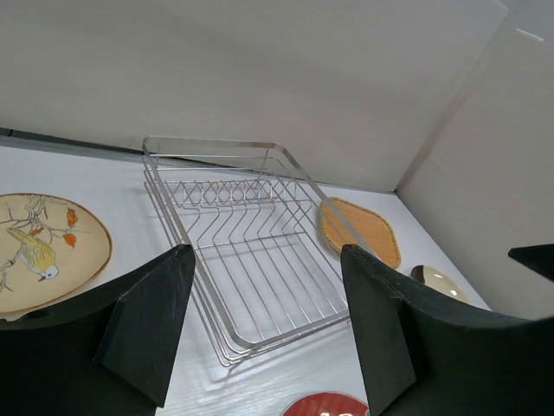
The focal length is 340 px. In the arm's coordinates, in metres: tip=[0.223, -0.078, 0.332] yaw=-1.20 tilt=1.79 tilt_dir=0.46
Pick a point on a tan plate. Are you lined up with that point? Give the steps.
Tan plate: at (54, 244)
Spot straight below the gripper: below the picture
Gap right in the picture ≈ -0.203 m
Gap up in the picture ≈ 0.237 m
Picture right, in the arm's axes = (cos(yaw), sin(yaw)) = (cos(-1.20), sin(-1.20)) = (0.362, -0.932)
Picture up, in the arm's axes = (-sin(yaw), cos(yaw)) = (0.932, 0.362)
Move = gap right × picture right + gap up × picture up = -0.203 × (0.362, -0.932) + 0.237 × (0.932, 0.362) = (0.147, 0.275) m
Goal = tip + move = (0.223, -0.078) + (0.147, 0.275) = (0.370, 0.197) m
Length of the move = √(0.147² + 0.275²) = 0.312 m
Lined up (within 0.02 m)? 0.312 ≥ 0.02, so no
